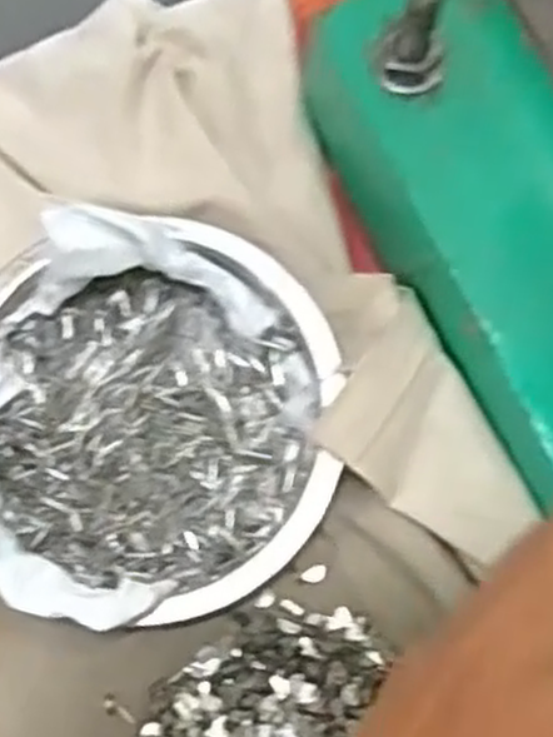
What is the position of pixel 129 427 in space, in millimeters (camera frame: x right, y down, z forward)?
(-47, 19, 310)

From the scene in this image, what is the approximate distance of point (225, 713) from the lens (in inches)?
11.30

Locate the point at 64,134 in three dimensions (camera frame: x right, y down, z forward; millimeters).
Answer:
(-74, -80, 345)

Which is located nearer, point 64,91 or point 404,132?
point 404,132

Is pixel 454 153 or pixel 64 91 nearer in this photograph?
pixel 454 153

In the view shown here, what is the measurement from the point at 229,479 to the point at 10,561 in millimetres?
71

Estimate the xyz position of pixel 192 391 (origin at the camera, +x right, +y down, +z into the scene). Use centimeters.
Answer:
(-2.7, 0.7, 31.3)

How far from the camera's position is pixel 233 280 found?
1.028ft

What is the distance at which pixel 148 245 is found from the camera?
301mm

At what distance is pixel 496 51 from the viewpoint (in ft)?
0.97

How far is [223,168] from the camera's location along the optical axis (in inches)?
12.95

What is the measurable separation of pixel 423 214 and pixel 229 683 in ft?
0.48

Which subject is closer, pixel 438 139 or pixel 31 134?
pixel 438 139

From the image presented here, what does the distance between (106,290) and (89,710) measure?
5.23 inches

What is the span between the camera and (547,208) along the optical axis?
0.28 meters

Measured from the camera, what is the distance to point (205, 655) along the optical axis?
11.62 inches

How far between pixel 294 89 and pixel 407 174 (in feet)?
0.23

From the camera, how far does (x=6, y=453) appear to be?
30.5 cm

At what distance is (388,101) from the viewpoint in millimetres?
298

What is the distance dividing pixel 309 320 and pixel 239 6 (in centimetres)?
11.8
